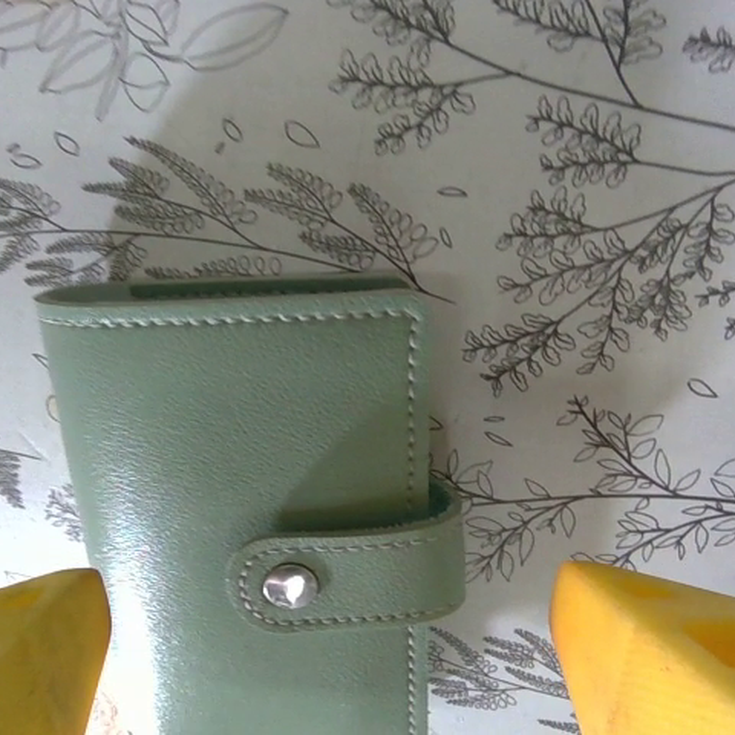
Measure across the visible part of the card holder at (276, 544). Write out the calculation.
Real span ≈ 6.9 cm
Edge pixels: (85, 537), (429, 480)
Span in pixels = √((429 − 85)² + (537 − 480)²) = 349 px
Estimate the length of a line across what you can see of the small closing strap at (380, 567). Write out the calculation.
Real span ≈ 4.4 cm
Edge pixels: (243, 613), (462, 540)
Span in pixels = √((462 − 243)² + (613 − 540)²) = 231 px
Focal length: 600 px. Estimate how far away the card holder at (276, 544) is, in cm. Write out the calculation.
Depth = focal length × real span ÷ span in pixels = 600 × 6.9 ÷ 349 = 11.9 cm
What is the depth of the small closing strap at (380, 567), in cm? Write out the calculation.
Depth = focal length × real span ÷ span in pixels = 600 × 4.4 ÷ 231 = 11.4 cm
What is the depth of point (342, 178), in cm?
11.0
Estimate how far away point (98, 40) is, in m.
0.110
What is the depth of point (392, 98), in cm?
10.4
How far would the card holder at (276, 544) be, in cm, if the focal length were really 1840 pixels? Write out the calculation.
Depth = focal length × real span ÷ span in pixels = 1840 × 6.9 ÷ 349 = 36.4 cm
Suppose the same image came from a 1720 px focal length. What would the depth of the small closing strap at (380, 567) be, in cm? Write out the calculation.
Depth = focal length × real span ÷ span in pixels = 1720 × 4.4 ÷ 231 = 32.8 cm
